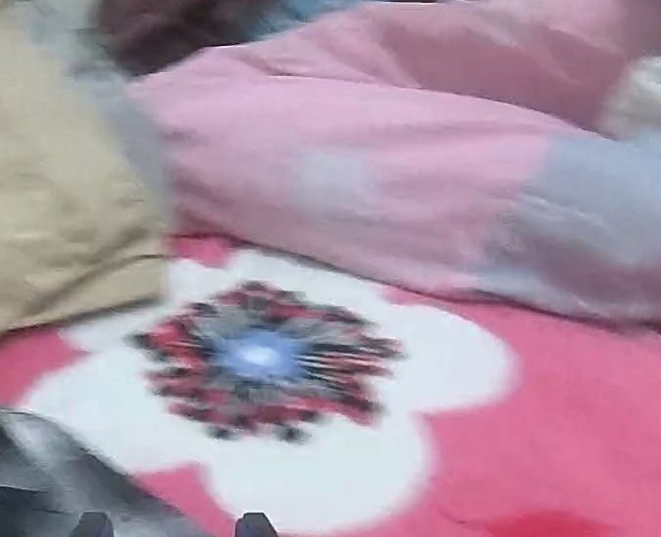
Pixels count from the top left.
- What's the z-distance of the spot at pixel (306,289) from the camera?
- about 44.9 cm
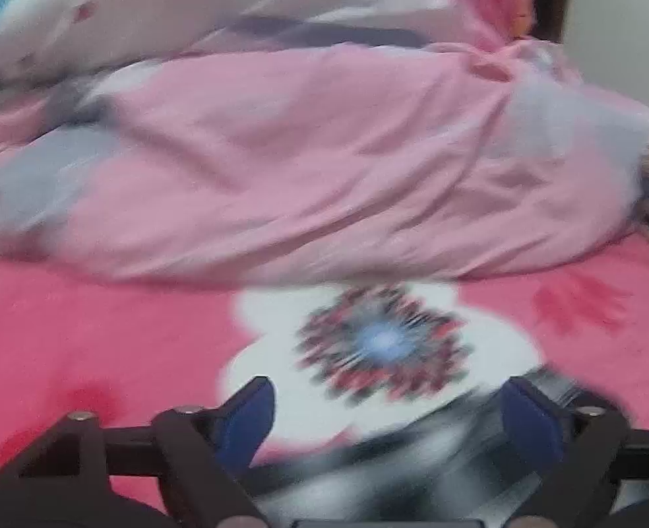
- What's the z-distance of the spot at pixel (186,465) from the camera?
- about 8.3 cm
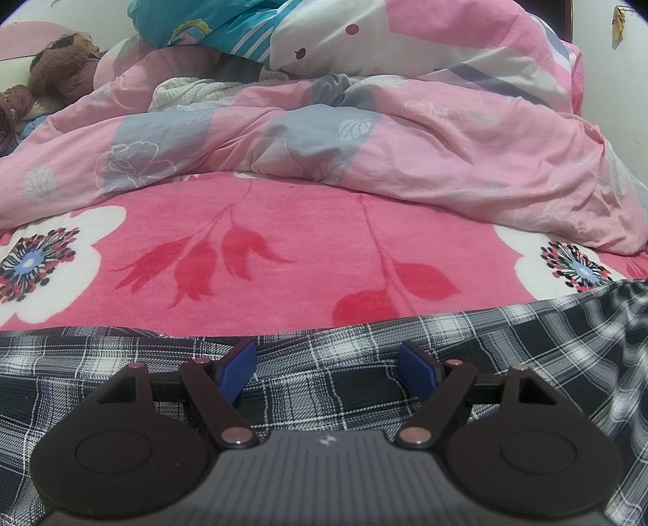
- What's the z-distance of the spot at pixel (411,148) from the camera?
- about 37.0 cm
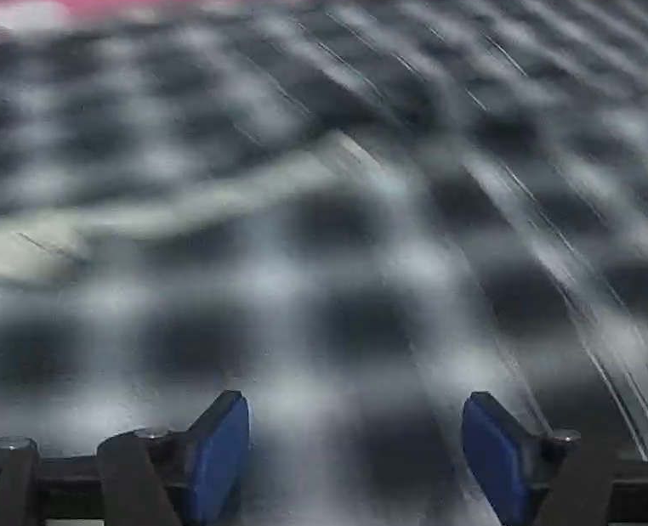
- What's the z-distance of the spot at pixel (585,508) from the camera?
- about 7.8 cm
